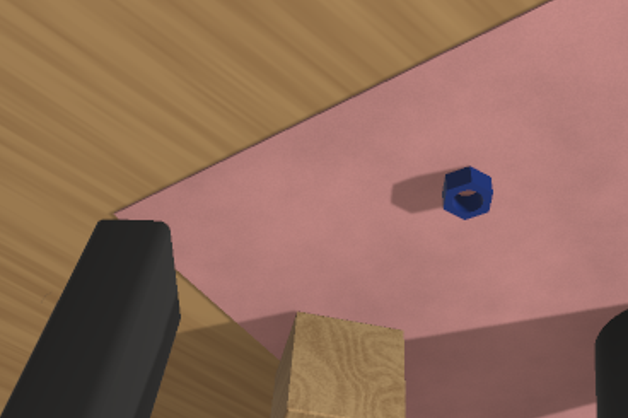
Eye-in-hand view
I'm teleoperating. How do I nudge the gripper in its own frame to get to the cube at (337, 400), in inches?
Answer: left by 0.9; down by 6.7; forward by 5.0
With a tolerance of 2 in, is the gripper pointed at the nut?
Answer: Nope.
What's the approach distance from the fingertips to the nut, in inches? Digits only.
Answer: 6.0
